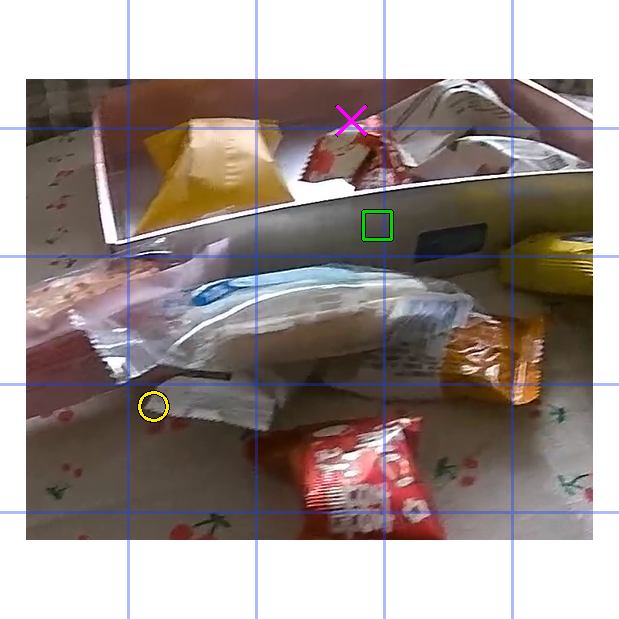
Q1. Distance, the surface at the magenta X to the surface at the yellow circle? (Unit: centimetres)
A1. My estimate is 27.2 centimetres.

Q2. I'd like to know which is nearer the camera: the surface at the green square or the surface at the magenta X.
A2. Closer: the surface at the green square

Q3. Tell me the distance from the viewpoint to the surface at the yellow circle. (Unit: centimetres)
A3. Looks like 16.2 centimetres.

